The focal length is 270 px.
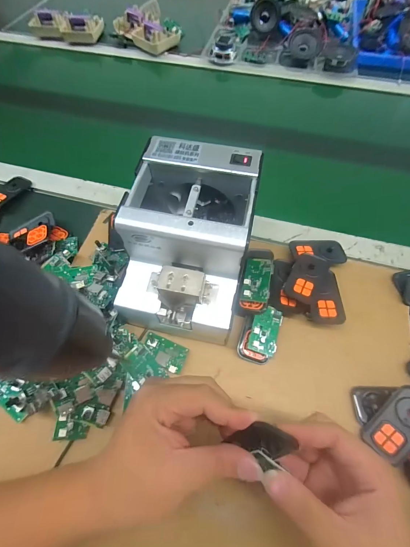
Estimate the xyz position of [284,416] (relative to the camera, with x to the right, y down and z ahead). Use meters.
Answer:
(0.086, 0.153, 0.301)

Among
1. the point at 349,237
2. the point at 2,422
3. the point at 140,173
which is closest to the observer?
the point at 140,173

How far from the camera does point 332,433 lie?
0.203 metres

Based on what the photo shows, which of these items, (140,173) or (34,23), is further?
(34,23)

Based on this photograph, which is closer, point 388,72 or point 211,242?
point 211,242

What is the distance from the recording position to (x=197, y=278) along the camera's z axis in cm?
26.5

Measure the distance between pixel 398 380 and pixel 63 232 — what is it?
1.561ft

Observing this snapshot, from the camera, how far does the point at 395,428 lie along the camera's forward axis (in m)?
0.282

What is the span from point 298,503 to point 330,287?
0.231 meters

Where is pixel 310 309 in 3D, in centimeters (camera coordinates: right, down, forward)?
(12.9, 4.3, 33.6)

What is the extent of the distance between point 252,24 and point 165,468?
2.996ft

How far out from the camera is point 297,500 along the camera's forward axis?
185mm

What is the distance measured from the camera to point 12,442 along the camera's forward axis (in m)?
0.298

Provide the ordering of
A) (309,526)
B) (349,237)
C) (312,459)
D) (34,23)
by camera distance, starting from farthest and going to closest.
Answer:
(34,23) → (349,237) → (312,459) → (309,526)

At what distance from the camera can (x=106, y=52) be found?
68.0cm

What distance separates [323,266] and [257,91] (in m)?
0.560

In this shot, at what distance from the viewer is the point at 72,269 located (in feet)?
1.076

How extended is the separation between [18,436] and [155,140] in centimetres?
35.2

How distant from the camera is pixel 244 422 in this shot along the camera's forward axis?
0.203 m

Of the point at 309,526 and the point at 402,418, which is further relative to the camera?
the point at 402,418

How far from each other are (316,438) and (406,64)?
0.775 meters

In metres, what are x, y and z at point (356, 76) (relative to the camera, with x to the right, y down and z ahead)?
(0.334, -0.435, 0.592)

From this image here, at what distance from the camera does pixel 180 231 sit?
241 millimetres
